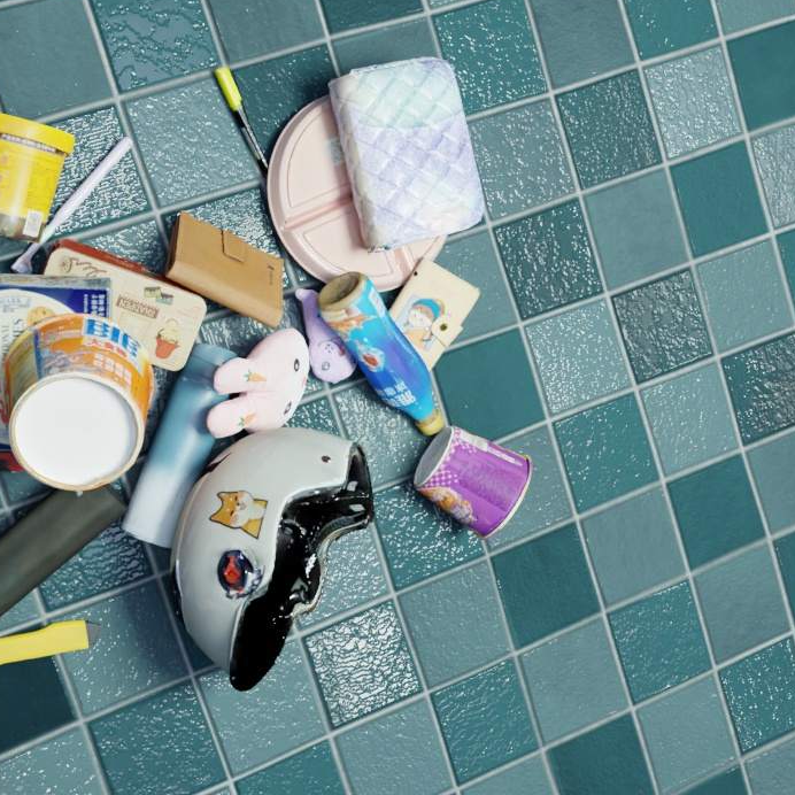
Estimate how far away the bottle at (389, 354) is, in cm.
116.5
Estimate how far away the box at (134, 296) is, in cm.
110.5
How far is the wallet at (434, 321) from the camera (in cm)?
120.1
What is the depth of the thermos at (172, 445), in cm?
112.5
